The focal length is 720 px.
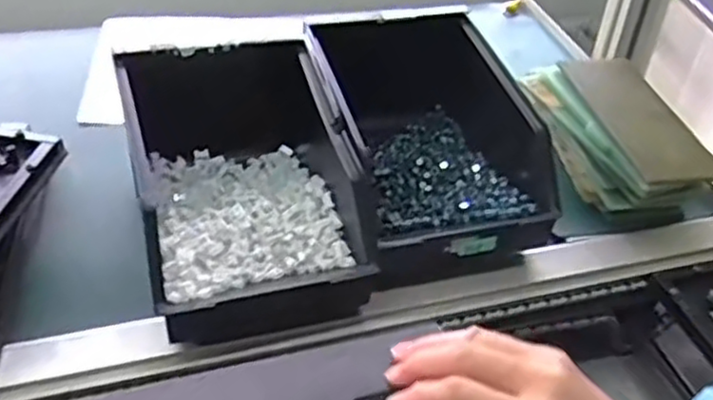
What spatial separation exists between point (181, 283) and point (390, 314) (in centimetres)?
15.6

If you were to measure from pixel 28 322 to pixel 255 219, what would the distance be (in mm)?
186

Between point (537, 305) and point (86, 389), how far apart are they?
34.1 centimetres

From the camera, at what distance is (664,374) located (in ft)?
2.045

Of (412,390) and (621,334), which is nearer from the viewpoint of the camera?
(412,390)

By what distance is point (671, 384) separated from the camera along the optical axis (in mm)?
617

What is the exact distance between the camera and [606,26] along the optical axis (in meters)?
0.799

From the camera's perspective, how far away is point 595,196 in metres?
0.649

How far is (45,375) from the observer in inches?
19.78

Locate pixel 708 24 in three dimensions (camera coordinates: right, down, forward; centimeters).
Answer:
(71.0, -35.5, 143.0)

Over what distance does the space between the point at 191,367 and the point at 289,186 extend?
165 millimetres

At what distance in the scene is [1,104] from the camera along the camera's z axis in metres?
0.720

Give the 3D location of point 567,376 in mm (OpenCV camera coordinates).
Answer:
(107, 90, 361)

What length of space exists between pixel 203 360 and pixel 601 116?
1.307 feet

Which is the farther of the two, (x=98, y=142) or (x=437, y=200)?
(x=98, y=142)

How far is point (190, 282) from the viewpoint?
0.487 m

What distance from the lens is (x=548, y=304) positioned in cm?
58.3

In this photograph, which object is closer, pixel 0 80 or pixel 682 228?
pixel 682 228

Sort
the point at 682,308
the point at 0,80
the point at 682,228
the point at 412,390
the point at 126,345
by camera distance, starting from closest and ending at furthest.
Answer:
the point at 412,390 → the point at 126,345 → the point at 682,308 → the point at 682,228 → the point at 0,80

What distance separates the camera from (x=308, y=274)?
533mm

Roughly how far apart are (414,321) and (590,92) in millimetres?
283

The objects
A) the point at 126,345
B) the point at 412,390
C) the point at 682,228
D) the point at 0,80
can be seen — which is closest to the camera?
the point at 412,390

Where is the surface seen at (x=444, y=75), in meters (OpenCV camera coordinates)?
(0.086, -0.122, 0.708)
